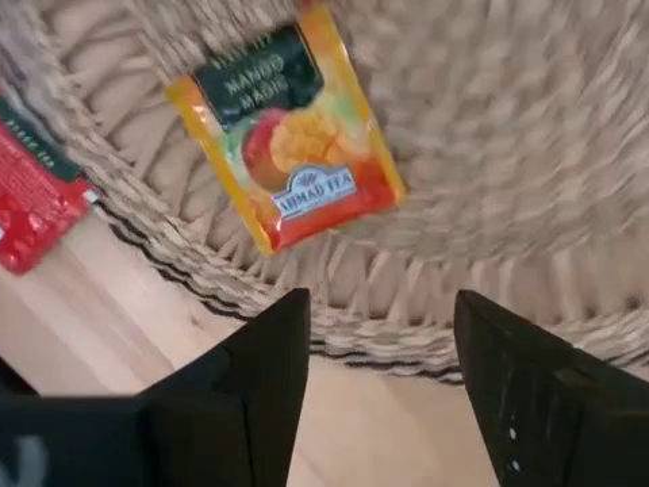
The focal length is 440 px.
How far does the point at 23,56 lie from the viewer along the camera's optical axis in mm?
180

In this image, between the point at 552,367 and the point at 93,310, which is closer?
the point at 552,367

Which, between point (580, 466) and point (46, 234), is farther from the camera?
point (46, 234)

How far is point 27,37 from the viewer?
0.176 metres

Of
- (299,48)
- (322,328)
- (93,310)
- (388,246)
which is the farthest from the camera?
(93,310)

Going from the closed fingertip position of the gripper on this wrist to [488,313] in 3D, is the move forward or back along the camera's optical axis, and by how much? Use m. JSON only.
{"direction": "back", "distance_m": 0.018}

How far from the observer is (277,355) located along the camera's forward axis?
0.236ft

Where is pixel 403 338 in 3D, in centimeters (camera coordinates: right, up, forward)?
(3.6, -4.3, 19.6)

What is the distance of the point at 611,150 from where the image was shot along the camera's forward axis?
151 mm

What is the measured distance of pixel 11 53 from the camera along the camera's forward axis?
0.591 ft

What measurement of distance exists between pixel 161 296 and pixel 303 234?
8.8 centimetres

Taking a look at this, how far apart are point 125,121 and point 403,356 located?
15.7 centimetres

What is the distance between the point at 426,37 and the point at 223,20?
0.073 m

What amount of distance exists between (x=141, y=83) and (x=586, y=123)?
168 mm

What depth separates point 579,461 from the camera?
60 millimetres

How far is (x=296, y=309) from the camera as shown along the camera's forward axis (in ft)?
0.300

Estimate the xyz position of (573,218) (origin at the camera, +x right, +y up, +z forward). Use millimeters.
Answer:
(95, 10, 162)

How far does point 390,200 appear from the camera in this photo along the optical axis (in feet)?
0.531

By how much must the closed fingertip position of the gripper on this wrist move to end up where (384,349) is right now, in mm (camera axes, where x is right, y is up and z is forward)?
(13, -31, 92)

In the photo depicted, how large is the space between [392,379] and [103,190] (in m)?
0.157

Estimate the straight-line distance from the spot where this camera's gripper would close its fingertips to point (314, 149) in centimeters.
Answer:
7.5

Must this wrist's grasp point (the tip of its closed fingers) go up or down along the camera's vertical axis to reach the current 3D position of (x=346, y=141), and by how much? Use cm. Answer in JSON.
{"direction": "up", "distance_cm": 5.5}

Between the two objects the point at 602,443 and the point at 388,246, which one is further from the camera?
the point at 388,246

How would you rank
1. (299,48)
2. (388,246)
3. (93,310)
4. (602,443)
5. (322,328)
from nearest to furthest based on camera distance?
(602,443)
(299,48)
(388,246)
(322,328)
(93,310)

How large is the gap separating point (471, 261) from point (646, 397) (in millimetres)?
119

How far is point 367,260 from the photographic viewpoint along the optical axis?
0.185 metres

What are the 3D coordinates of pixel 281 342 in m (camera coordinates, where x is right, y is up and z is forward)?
(-0.007, -0.017, 0.076)
